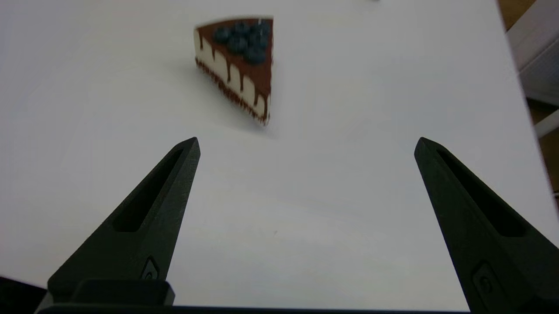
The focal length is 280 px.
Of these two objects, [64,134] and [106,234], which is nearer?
[106,234]

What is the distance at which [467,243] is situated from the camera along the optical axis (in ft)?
0.280

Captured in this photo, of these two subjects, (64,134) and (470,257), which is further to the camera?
(64,134)

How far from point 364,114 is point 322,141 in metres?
0.058

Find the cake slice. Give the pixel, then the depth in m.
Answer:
(240, 61), 0.200 m

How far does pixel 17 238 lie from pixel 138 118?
10.4cm

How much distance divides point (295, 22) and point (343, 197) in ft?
0.718

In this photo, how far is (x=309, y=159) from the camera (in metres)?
0.232

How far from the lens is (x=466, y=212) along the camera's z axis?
0.285 ft

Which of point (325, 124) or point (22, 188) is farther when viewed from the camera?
point (325, 124)

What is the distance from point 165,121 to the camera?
0.223 meters

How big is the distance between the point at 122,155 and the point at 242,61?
0.112 meters

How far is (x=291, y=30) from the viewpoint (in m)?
0.319

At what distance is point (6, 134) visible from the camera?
0.193m

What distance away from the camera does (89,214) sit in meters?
0.178

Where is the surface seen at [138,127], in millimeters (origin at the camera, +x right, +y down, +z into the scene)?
(-109, -24, 216)

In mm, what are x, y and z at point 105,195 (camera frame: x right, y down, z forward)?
(-116, 24, 187)

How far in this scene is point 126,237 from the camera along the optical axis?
7.4 cm
